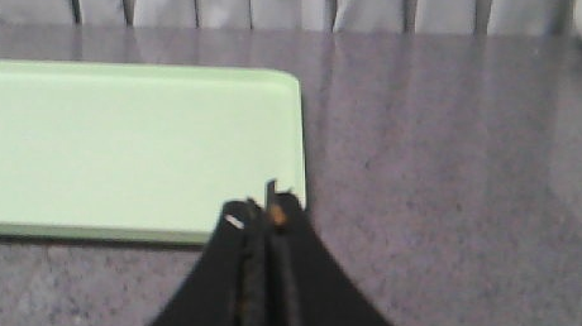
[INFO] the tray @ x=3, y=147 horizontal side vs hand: Left.
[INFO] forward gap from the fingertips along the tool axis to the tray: 29.8 centimeters.
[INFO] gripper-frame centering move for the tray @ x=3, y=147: Left 18.0 centimeters; down 13.3 centimeters.
